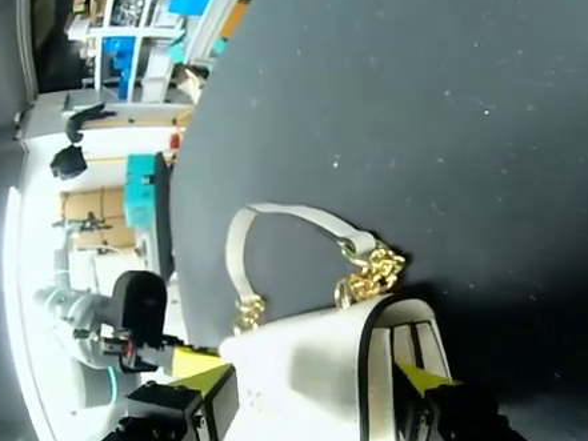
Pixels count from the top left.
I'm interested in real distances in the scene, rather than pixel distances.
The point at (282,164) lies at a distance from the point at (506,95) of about 16.8 cm.
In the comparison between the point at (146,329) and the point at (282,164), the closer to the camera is the point at (282,164).
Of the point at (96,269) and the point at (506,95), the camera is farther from the point at (96,269).
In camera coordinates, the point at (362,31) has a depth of 14.4 cm.
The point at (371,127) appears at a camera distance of 14.2 cm.
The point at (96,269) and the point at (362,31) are 239.8 cm apart.
